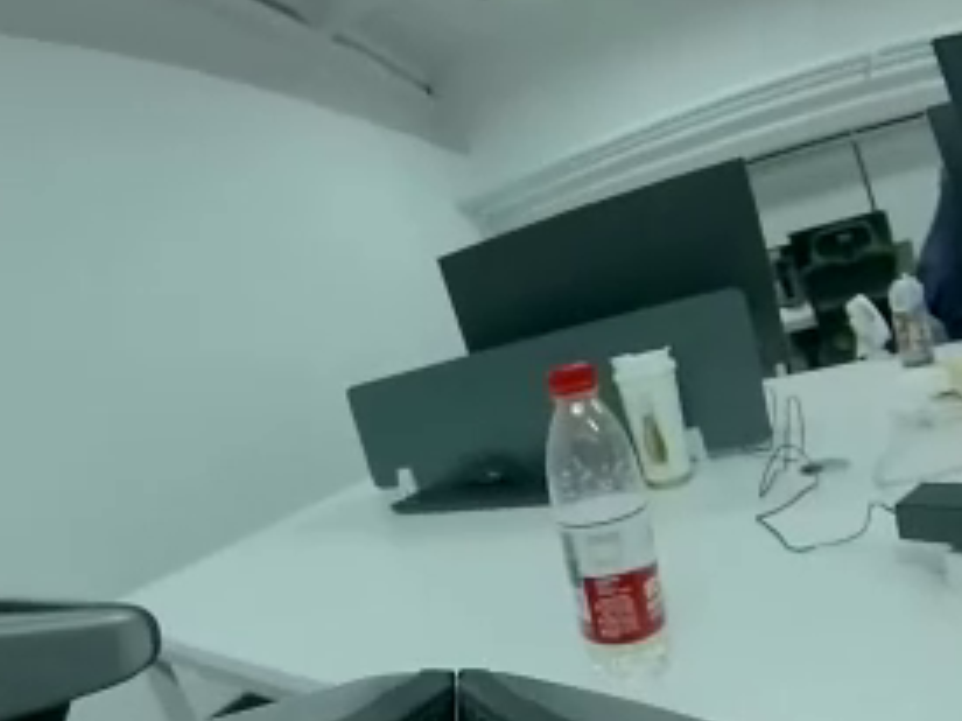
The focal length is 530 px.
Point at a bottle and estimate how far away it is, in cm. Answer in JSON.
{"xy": [603, 516], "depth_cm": 33.0}
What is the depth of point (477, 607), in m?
0.540
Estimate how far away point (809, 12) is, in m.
2.373
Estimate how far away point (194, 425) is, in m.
1.671
